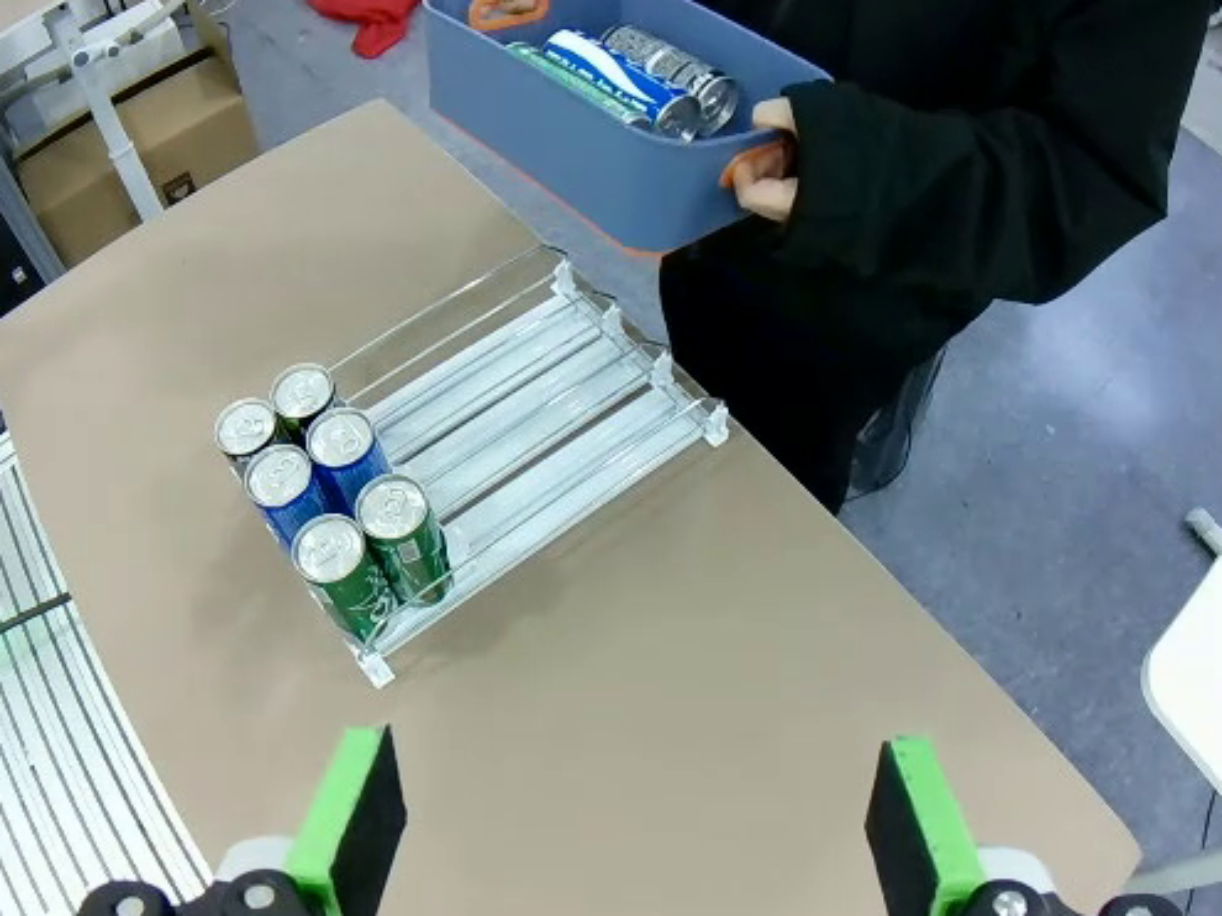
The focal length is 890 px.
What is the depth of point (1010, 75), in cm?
56.0
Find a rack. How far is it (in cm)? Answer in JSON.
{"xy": [519, 398], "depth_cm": 81.0}
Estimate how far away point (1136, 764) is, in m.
1.519
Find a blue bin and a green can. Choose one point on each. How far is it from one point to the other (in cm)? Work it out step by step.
Blue bin: at (652, 193), depth ≈ 54.2 cm
Green can: at (406, 534), depth ≈ 59.6 cm
Offset across the image ≈ 27.5 cm
Depth offset = 59.6 - 54.2 = 5.4 cm
Straight-line distance = sqrt(offset across the image^2 + depth offset^2) = sqrt(27.5^2 + 5.4^2) = 28.0 cm
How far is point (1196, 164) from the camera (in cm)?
240.8
